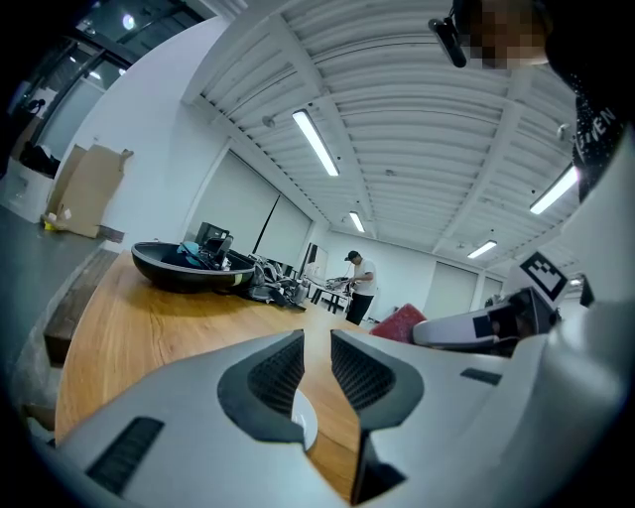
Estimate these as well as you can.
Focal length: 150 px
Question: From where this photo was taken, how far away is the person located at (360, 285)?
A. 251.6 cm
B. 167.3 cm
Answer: A

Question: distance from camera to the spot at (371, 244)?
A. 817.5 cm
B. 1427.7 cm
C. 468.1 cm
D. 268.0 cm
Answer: C

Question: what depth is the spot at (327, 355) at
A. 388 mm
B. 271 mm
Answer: A

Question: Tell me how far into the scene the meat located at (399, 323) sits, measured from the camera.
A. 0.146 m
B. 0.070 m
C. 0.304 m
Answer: A

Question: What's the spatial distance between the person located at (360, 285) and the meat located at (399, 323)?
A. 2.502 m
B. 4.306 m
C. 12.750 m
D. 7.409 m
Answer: A

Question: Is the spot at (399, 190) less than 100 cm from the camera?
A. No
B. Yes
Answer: A

